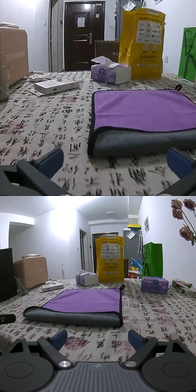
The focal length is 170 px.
Let me know whether the white flat box located at [56, 87] is farther from the camera than 100 cm. Yes or no?
No
Let me know whether the purple towel located at [146, 108] is farther from the camera than 20 cm. Yes or no?
Yes
Let me know whether the yellow bag located at [145, 44] is farther from the camera than 33 cm. Yes or no?
Yes
Let me know whether pixel [50, 48] is farther from the camera than 600 cm. Yes or no?
No
Let me know whether pixel [132, 6] is farther from the camera than 200 cm. Yes or no?
Yes
Let me know whether pixel [125, 186] is farther from the camera than 30 cm. Yes or no?
No
Where along the depth axis is pixel [101, 67], counting from the camera?
Approximately 63.8 cm
Does pixel [114, 14] lie beyond 1000 cm of the camera? Yes or no?
No
